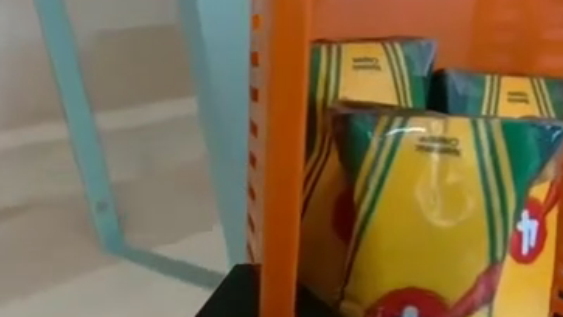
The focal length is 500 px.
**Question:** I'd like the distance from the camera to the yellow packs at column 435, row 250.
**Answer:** 10.7 centimeters or so.

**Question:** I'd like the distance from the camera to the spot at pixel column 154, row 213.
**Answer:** 34.0 centimeters or so.

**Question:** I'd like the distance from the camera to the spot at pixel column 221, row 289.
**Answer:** 8.9 centimeters or so.

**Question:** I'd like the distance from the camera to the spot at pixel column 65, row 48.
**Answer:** 30.3 centimeters or so.

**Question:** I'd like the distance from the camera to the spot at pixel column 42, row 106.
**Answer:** 29.0 centimeters or so.

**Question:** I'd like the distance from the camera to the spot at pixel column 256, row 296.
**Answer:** 8.6 centimeters or so.

